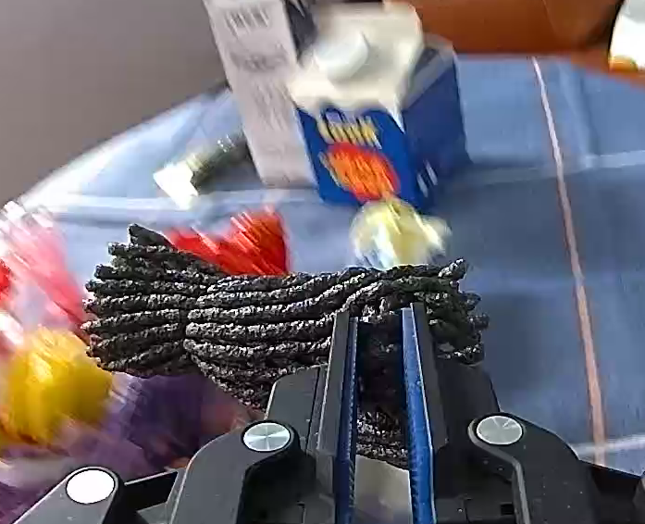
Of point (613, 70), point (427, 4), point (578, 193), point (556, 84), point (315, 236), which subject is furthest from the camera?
point (427, 4)

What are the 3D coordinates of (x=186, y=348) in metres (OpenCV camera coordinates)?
(-0.038, 0.025, 0.158)

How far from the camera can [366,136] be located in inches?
11.92

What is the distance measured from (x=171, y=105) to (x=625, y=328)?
1.838m

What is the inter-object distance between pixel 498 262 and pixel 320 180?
0.125m

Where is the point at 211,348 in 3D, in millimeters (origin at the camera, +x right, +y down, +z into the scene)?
(-30, 24, 152)

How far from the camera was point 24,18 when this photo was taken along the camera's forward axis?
1.298 metres

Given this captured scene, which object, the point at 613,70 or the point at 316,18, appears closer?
the point at 316,18

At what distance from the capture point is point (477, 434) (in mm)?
76

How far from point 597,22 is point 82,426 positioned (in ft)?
3.713

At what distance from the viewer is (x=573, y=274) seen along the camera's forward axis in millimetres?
251

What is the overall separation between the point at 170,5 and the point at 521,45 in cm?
125.3

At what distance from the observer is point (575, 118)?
0.343 metres

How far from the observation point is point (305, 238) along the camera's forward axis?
1.086 feet

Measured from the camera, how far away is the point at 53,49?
55.16 inches

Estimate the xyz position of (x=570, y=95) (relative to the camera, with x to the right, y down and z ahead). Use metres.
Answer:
(0.175, -0.115, 0.365)

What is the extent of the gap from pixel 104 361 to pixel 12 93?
1.466m

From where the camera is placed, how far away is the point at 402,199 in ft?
1.043

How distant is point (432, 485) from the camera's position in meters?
0.071

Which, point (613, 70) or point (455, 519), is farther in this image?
point (613, 70)

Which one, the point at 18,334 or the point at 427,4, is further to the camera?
the point at 427,4

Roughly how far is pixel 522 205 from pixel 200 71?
6.032 ft

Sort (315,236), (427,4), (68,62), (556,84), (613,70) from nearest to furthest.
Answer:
(315,236)
(556,84)
(613,70)
(427,4)
(68,62)
